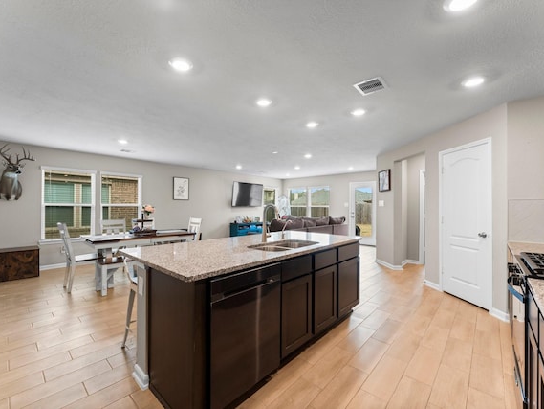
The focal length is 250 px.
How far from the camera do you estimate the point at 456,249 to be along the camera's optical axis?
3.56 metres

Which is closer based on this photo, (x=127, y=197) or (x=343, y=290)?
(x=343, y=290)

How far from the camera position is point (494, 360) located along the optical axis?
214 centimetres

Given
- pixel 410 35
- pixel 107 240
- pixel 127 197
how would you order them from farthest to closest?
pixel 127 197, pixel 107 240, pixel 410 35

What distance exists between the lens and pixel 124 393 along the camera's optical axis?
1.67 meters

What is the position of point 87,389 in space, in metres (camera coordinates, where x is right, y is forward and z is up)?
(-1.28, 1.69, -1.27)

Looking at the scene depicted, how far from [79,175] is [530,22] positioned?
6.69 metres

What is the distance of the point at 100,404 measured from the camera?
5.13 feet

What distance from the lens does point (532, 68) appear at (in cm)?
214

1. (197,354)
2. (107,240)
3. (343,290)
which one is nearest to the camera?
(197,354)

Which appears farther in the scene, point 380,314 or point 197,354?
point 380,314

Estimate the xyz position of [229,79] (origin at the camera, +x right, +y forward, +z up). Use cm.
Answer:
(-38, 224, 112)

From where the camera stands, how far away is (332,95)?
2.60 metres

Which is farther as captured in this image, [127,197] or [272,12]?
[127,197]

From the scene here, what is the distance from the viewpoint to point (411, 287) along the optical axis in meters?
3.96

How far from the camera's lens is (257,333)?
5.55 feet

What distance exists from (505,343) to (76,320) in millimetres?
4297

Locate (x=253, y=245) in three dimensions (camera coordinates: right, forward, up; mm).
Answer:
(-182, 2442, -399)

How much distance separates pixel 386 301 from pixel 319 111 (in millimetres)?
2611

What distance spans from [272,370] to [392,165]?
4590 mm

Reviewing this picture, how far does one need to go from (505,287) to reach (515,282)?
4.94 feet

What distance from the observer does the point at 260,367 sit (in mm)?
1723

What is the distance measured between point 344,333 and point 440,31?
2.58 meters
